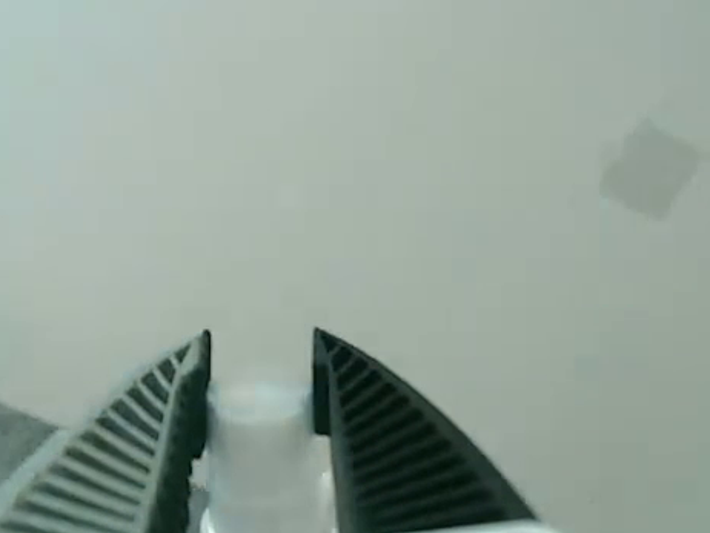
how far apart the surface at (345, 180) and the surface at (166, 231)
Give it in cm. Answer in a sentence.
The distance from the surface at (345, 180) to the surface at (166, 231) is 15.1 cm.

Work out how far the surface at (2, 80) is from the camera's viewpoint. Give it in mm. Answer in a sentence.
Looking through the camera, the surface at (2, 80) is about 529 mm away.

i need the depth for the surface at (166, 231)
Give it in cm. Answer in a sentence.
The range from the camera to the surface at (166, 231) is 55.6 cm.

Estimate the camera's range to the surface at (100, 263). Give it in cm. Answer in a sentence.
The surface at (100, 263) appears at a camera distance of 56.0 cm.

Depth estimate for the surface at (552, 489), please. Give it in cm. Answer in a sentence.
The distance from the camera to the surface at (552, 489) is 60.8 cm.

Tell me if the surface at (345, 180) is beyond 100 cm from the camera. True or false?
False.

